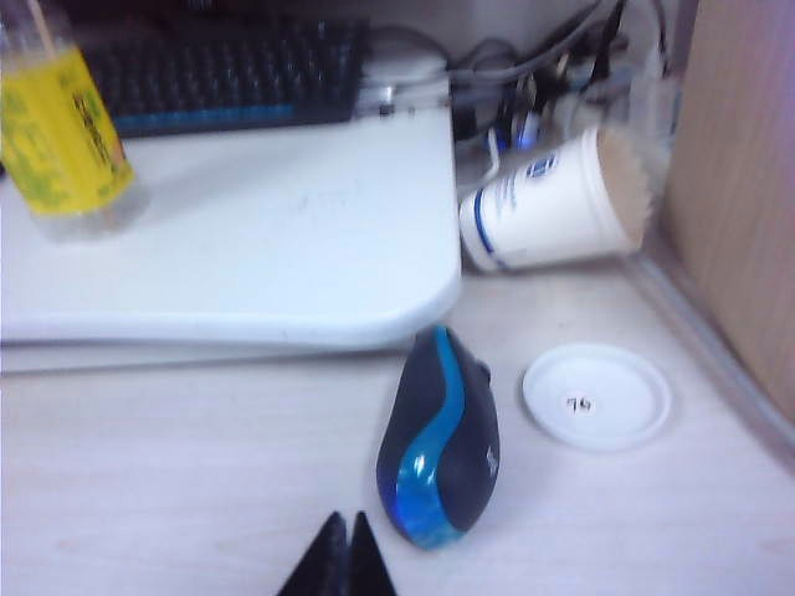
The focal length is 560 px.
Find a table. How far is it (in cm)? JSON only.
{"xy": [186, 471], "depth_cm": 27.8}
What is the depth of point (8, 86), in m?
0.294
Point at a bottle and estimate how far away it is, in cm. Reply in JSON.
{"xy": [56, 137], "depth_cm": 31.5}
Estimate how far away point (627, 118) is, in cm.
44.9
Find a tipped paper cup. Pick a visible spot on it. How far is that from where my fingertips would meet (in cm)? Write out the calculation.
Where the fingertips would meet: at (351, 516), depth ≈ 9.6 cm
Tipped paper cup: at (559, 210), depth ≈ 31.1 cm
Ahead = object depth - fingertip depth = 31.1 - 9.6 = 21.5 cm
Right of the fingertips ≈ 9.4 cm
Down from the fingertips ≈ -8.4 cm
Total distance = √(ahead² + right² + down²) = √(21.5² + 9.4² + (-8.4)²) = 24.9 cm
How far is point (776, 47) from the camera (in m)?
0.235
